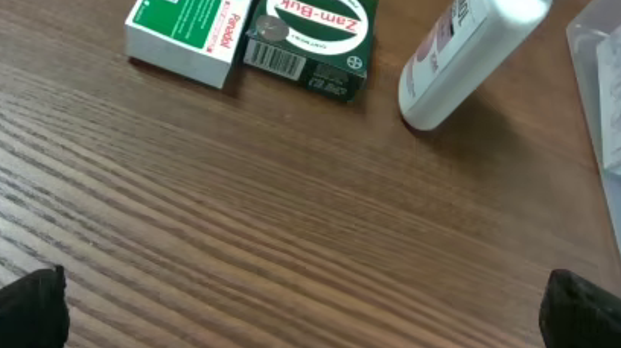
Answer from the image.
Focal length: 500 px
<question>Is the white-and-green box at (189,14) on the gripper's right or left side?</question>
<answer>left</answer>
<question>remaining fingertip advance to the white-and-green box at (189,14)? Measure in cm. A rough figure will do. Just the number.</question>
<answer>16</answer>
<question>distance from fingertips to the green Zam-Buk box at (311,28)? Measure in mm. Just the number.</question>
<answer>181</answer>
